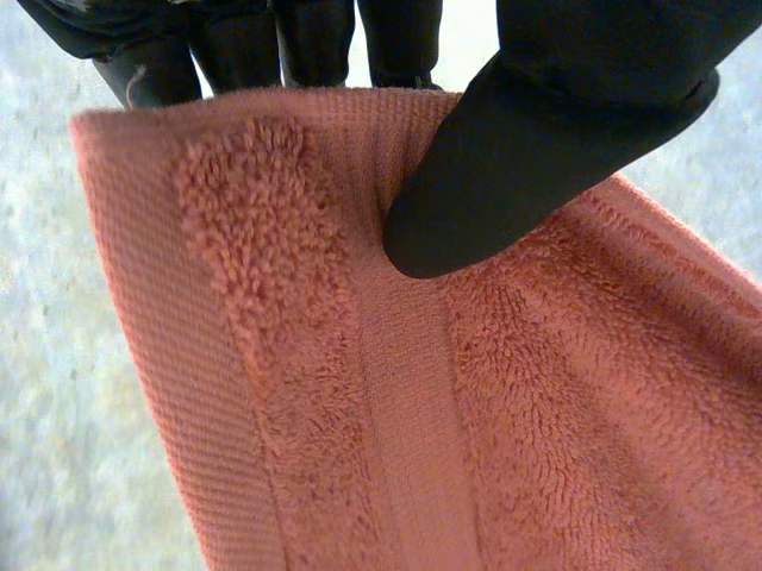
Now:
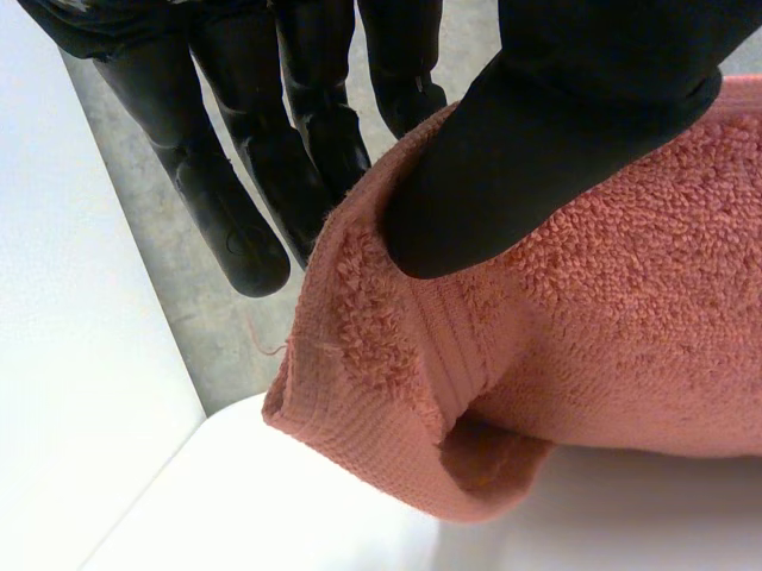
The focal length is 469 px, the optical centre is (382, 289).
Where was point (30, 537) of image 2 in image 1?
out of view
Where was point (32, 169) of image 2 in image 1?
out of view
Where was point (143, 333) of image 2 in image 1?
out of view
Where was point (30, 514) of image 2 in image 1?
out of view
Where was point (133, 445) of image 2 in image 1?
out of view
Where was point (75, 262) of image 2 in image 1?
out of view
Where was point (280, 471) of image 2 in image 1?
out of view
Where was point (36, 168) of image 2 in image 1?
out of view
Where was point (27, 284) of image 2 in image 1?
out of view
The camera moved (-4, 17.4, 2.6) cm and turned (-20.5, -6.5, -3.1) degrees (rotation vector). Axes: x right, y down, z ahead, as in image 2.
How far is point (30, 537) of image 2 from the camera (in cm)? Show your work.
Match in image 1: out of view, so can't triangulate
Depth: about 37.0 cm
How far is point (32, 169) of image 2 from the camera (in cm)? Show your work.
Match in image 1: out of view, so can't triangulate
Depth: about 49.8 cm
